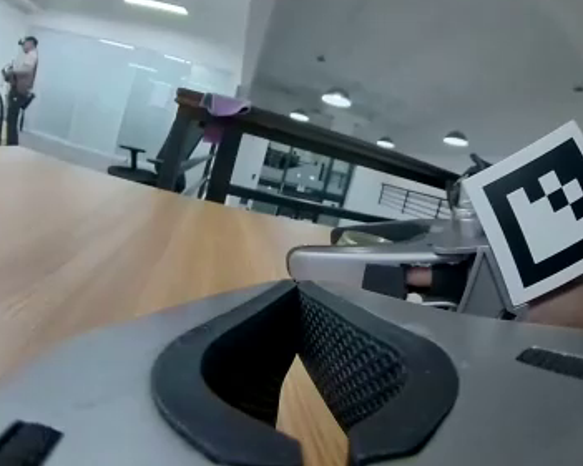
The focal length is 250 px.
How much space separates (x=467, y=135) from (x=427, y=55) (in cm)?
279.2

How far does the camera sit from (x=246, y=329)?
0.276 ft

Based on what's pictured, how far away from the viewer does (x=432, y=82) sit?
11.705 ft

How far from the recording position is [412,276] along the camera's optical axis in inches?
5.17

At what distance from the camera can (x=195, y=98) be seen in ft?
1.904

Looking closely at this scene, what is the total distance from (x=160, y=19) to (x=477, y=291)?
593.6cm

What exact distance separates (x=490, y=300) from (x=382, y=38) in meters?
4.211

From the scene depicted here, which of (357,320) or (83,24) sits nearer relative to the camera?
(357,320)

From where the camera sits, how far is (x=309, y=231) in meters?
0.588

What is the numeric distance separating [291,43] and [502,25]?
3342 millimetres

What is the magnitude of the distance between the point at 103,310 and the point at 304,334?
0.525 ft

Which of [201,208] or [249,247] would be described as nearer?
[249,247]

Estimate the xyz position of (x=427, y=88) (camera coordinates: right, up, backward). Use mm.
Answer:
(2613, 2560, -3804)

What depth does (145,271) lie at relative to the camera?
242 mm

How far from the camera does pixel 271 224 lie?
558 millimetres

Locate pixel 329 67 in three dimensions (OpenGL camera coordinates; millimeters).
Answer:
(759, 3121, -4027)

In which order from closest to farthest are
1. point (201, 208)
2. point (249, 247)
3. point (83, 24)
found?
point (249, 247) → point (201, 208) → point (83, 24)

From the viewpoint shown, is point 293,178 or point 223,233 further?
point 293,178

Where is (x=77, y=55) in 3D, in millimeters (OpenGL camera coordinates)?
(-4246, 3103, -3099)

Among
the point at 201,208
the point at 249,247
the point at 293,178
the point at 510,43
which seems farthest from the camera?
the point at 293,178

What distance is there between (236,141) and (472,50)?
4003 mm

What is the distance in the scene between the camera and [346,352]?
8.5 cm

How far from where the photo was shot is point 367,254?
0.469 ft
